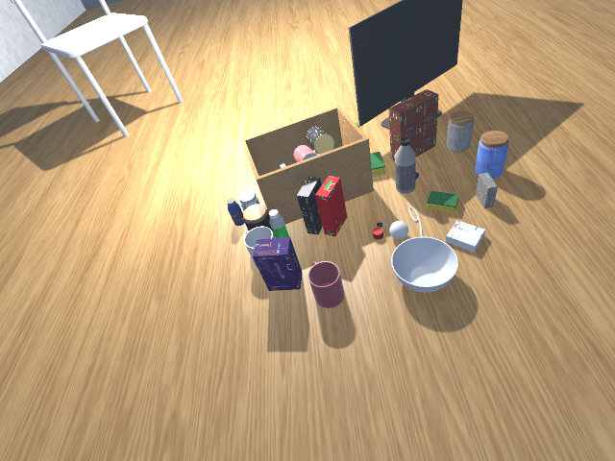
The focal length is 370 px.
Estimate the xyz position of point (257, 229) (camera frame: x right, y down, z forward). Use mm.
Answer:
(-160, -5, 1179)

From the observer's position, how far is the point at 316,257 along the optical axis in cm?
117.9

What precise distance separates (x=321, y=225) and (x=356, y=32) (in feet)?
2.07

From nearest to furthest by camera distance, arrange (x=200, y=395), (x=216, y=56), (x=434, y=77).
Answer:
(x=200, y=395) → (x=434, y=77) → (x=216, y=56)

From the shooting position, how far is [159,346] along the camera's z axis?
106.9 cm

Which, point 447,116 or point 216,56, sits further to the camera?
point 216,56

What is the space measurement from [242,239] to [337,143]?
53.1 centimetres

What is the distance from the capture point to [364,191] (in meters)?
1.33

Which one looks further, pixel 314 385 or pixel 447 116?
pixel 447 116

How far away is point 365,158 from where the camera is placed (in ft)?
4.04

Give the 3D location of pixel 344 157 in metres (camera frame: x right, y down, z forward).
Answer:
(0.119, -0.234, 1.203)

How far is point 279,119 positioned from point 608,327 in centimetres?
149.5

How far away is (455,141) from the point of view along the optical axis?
4.475 feet

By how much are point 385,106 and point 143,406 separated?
128.8 cm

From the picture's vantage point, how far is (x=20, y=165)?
2.05 meters

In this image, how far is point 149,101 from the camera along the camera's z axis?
231.1 cm

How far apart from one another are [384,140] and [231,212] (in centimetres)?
70.1

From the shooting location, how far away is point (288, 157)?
56.26 inches

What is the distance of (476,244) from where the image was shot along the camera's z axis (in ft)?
3.48

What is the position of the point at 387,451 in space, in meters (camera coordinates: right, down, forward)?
(0.168, 0.463, 0.779)

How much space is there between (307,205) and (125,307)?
2.193 ft

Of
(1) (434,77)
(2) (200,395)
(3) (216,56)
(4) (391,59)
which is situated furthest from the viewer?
(3) (216,56)
